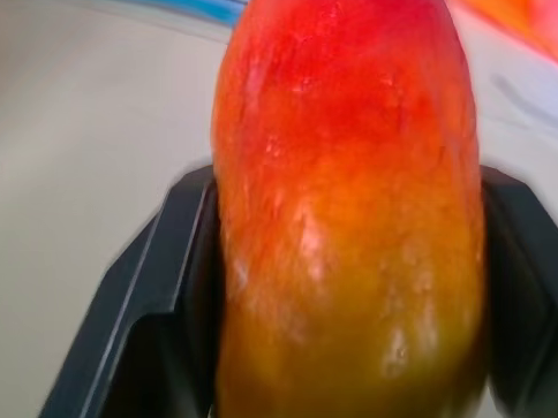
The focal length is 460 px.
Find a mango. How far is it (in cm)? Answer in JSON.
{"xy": [345, 137], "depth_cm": 6.0}
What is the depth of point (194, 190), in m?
0.070
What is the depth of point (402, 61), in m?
0.065
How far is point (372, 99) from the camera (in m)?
0.062
